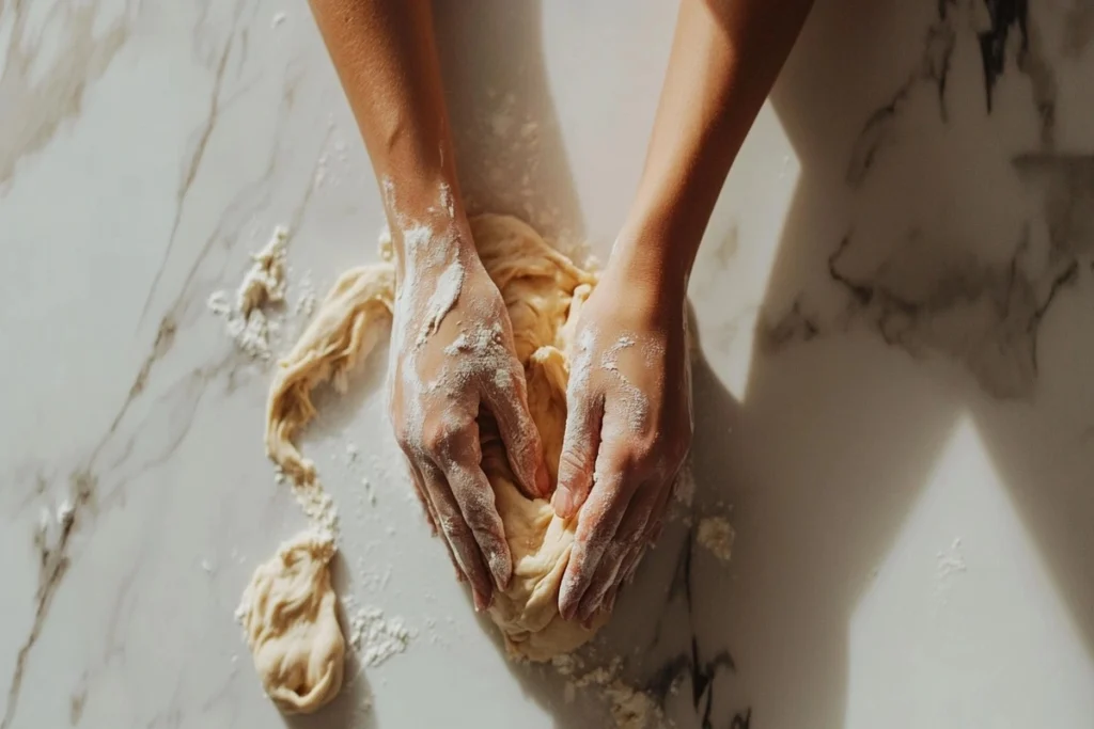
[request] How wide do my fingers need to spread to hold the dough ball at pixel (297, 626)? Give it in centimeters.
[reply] 4.4 cm
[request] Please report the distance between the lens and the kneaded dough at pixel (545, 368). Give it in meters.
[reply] 0.543 m
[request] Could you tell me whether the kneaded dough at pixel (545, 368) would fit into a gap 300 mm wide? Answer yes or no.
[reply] yes
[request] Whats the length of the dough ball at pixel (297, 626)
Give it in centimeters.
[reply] 8.2 cm
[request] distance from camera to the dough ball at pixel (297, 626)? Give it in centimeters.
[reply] 57.5 cm
